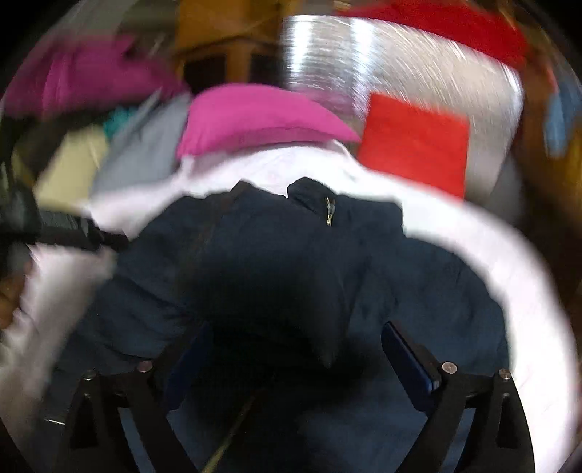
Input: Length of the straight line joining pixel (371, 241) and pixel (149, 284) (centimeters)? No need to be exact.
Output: Roughly 26cm.
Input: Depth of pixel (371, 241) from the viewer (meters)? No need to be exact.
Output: Roughly 0.27m.
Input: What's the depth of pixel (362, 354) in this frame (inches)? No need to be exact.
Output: Roughly 6in.
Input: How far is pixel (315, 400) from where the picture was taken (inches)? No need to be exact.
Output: Roughly 6in.
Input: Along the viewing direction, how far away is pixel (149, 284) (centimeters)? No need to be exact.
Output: Roughly 19cm.
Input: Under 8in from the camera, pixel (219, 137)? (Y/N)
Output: N.
